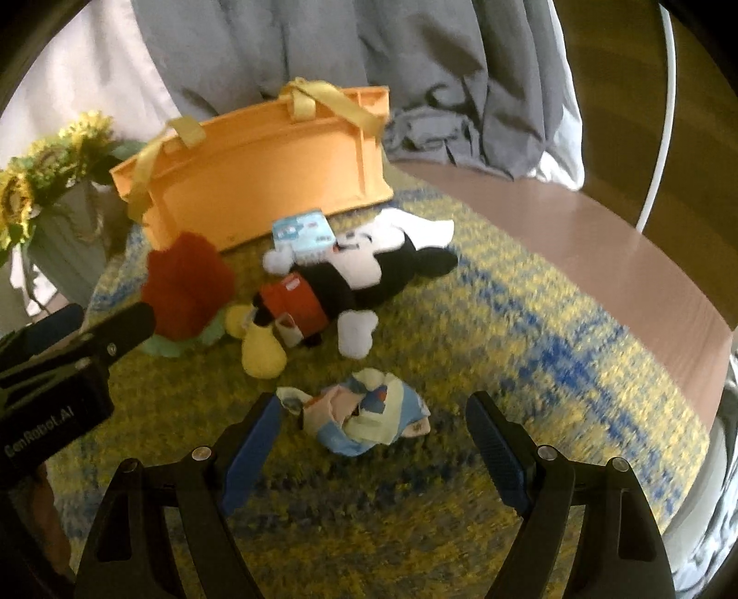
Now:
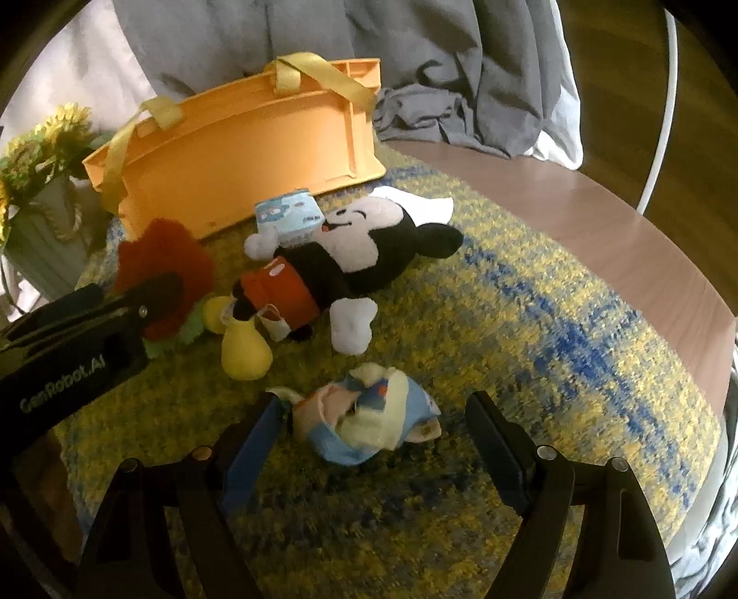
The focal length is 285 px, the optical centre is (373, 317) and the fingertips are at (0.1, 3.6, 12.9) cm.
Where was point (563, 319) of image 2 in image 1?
[550, 333]
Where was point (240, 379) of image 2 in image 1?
[258, 377]
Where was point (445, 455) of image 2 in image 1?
[433, 449]
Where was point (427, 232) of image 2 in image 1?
[426, 255]
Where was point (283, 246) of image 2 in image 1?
[298, 263]
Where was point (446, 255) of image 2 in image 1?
[443, 275]
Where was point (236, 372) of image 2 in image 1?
[255, 371]
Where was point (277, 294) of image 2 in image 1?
[292, 305]
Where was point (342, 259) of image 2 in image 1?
[350, 277]
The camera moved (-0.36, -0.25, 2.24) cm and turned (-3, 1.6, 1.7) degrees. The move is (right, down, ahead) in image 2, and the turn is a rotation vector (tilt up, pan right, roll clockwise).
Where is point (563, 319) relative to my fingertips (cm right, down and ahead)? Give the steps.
Match in image 1: (550, 333)
Lens distortion: too large to triangulate
Estimated depth ≈ 15.8 cm
Right of the camera ≈ 12.6 cm
Down from the camera ≈ 0.1 cm
Offset = (right, down, depth) − fingertips = (12.6, 0.1, 15.8) − (0.1, 3.6, 12.9) = (12.5, -3.5, 2.9) cm
Between the fingers? no
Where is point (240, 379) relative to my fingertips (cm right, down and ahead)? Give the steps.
Match in image 1: (258, 377)
Lens distortion: too large to triangulate
Estimated depth ≈ 12.5 cm
Right of the camera ≈ -6.4 cm
Down from the camera ≈ 3.0 cm
Offset = (right, down, depth) − fingertips = (-6.4, 3.0, 12.5) − (0.1, 3.6, 12.9) = (-6.5, -0.6, -0.4) cm
Between the fingers? no
